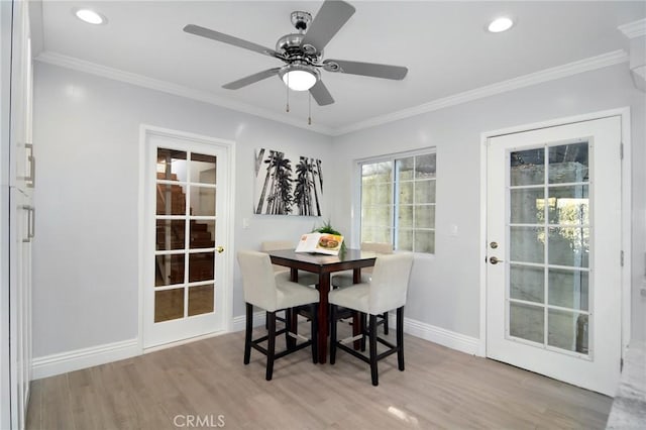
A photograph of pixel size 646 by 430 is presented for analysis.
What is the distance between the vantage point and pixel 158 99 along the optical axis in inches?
121

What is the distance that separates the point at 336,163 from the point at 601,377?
135 inches

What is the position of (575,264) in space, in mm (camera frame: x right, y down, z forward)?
(1973, 390, 2570)

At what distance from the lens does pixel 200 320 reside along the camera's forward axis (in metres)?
3.39

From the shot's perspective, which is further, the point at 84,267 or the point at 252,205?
the point at 252,205

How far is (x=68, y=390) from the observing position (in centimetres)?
234

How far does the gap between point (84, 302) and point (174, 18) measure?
226 cm

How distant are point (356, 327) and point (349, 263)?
2.68 feet

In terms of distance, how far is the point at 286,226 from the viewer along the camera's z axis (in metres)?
4.08

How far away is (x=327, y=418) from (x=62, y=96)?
121 inches

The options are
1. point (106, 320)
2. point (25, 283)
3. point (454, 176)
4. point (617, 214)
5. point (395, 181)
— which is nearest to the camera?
point (25, 283)

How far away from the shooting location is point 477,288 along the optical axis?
3.07m

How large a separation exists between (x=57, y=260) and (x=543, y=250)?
3887 millimetres

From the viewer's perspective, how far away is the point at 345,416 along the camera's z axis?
210 centimetres

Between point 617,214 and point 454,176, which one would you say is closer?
point 617,214

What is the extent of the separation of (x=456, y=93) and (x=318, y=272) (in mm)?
2182

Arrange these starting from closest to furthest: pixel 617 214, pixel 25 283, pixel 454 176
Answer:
pixel 25 283 < pixel 617 214 < pixel 454 176

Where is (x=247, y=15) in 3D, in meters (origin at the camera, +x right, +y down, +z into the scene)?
(-0.46, -1.21, 2.01)

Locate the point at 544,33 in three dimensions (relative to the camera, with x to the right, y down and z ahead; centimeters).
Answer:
(145, -118, 215)

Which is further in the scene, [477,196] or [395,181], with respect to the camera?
[395,181]

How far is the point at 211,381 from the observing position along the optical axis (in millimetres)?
2514

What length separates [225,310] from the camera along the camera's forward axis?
11.6 ft

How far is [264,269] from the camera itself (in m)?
2.50
